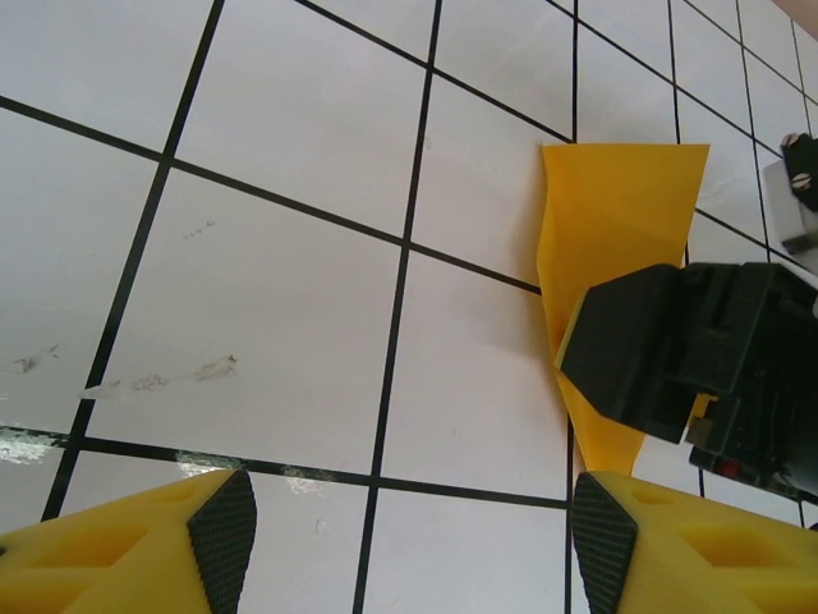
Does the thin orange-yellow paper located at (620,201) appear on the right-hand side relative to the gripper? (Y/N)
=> Y.
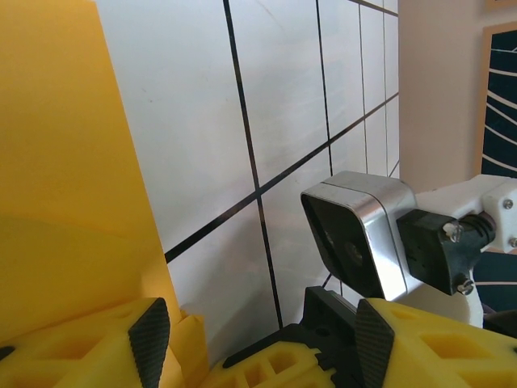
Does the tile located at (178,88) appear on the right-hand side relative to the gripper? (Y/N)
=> N.
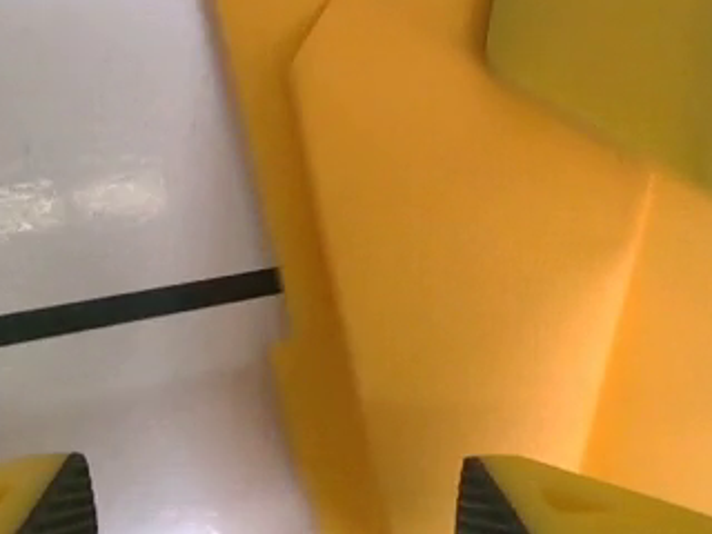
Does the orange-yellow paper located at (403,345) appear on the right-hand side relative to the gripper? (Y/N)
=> Y.
